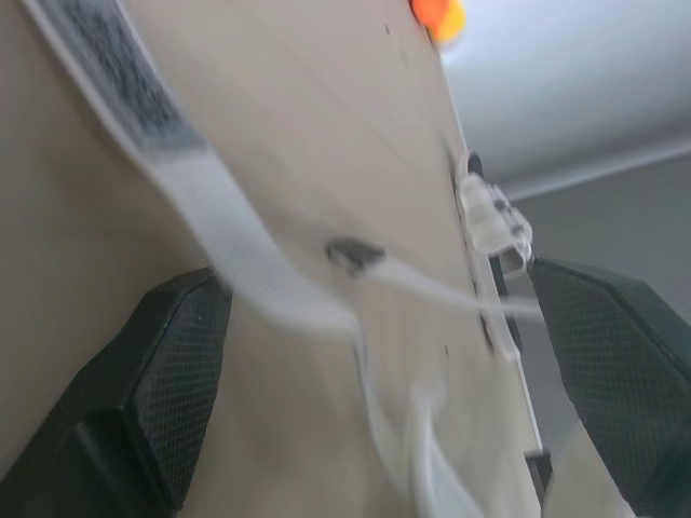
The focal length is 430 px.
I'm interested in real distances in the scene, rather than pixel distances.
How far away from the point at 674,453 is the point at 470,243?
456mm

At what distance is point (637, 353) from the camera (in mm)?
66

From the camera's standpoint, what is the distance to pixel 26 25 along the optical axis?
7.5 cm

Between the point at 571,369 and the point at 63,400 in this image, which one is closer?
the point at 63,400

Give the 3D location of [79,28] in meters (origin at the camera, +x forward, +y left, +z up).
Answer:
(0.079, 0.051, 0.044)

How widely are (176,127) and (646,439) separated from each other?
10.3 centimetres

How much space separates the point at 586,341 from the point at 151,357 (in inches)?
2.97

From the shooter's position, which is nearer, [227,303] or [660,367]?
[660,367]

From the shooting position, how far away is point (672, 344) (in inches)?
2.45

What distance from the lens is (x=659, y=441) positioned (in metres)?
0.063

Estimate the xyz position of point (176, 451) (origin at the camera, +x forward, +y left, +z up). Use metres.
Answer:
(0.066, 0.027, -0.030)

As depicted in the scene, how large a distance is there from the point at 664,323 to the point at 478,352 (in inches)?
14.34

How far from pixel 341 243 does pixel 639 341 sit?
0.112 meters

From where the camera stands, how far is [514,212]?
503 millimetres

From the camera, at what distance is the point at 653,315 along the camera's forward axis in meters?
0.067

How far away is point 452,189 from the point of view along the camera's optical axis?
524mm

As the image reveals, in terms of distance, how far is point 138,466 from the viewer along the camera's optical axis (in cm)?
6.0

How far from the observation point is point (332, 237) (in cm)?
16.1

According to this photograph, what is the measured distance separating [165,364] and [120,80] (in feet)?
0.186

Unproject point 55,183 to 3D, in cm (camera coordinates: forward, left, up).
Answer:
(7.4, 5.2, 1.3)
